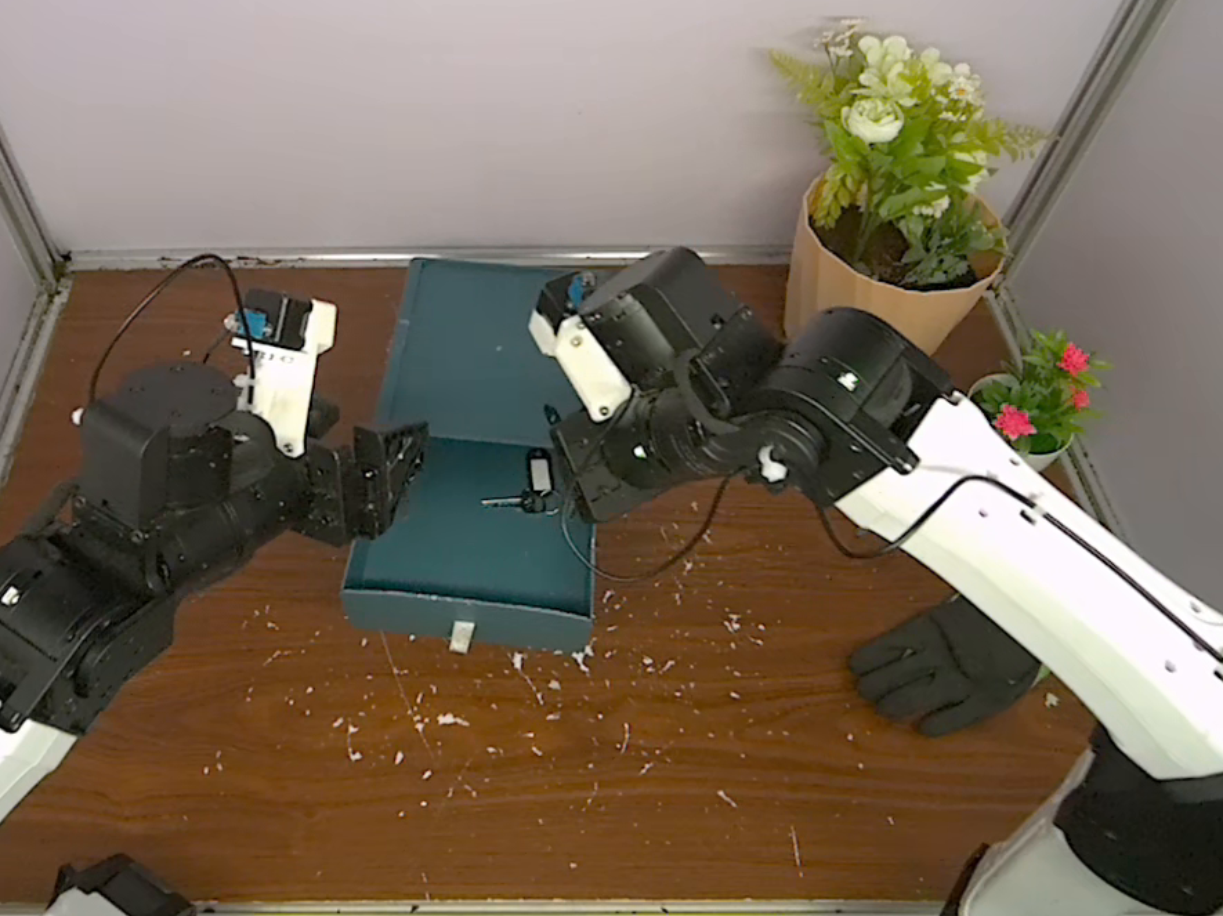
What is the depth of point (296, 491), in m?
0.571
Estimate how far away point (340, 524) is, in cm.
57.3
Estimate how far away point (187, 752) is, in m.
0.872
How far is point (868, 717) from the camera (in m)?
0.878
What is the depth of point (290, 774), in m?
0.852
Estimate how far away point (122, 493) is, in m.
0.461
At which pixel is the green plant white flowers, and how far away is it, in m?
(911, 136), 0.915 m
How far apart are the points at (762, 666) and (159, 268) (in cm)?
84.7
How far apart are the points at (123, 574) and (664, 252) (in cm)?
30.9
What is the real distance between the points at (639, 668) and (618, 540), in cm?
12.8
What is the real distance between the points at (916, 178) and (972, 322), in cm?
19.1
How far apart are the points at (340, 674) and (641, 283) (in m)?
0.563
